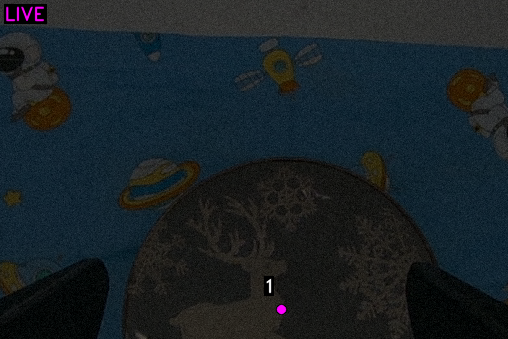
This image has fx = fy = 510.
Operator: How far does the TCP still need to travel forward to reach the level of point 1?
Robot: 87 millimetres.
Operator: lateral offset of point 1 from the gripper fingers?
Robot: Should be 9 millimetres to the right.
